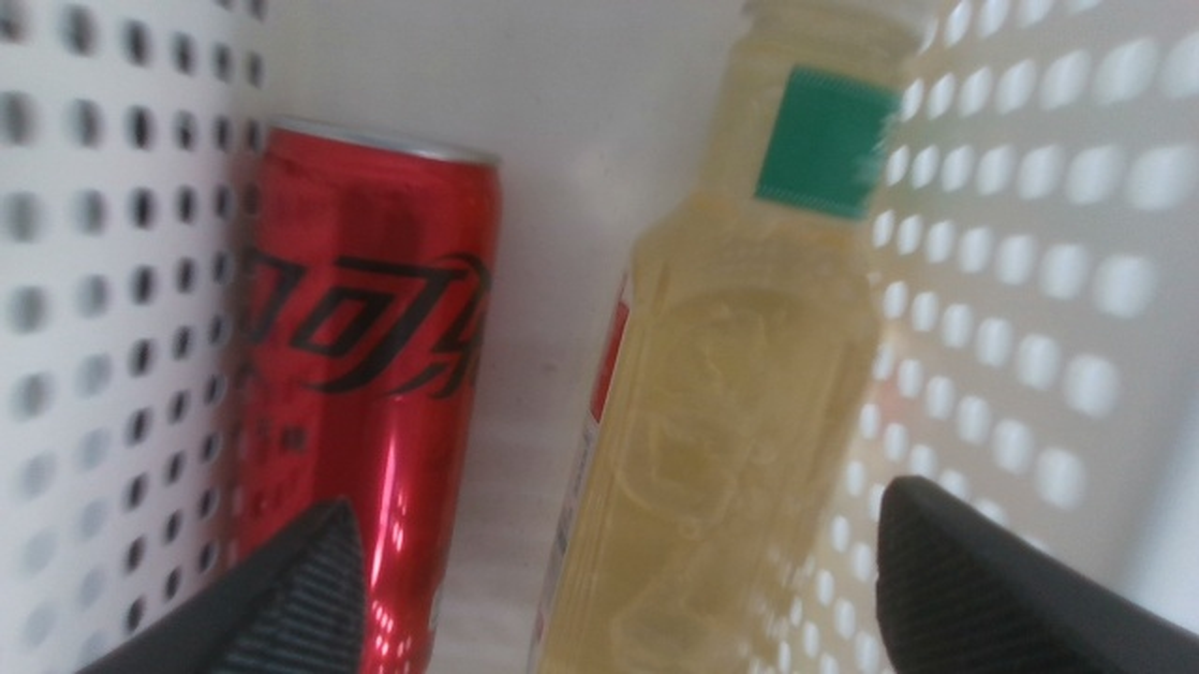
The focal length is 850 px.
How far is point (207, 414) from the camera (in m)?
0.216
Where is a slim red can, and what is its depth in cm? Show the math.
Position in the image: (366, 356)
Opposite edges: (244, 390), (469, 413)
Size in pixels = √((469 − 244)² + (413 − 390)²) = 226 px
Real size ≈ 5.6 cm
Depth = focal length × real size / size in pixels = 850 × 5.6 / 226 = 21.1 cm
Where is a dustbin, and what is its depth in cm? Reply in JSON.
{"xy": [113, 281], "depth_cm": 17.5}
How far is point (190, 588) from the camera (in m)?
0.225
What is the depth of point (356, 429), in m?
0.201
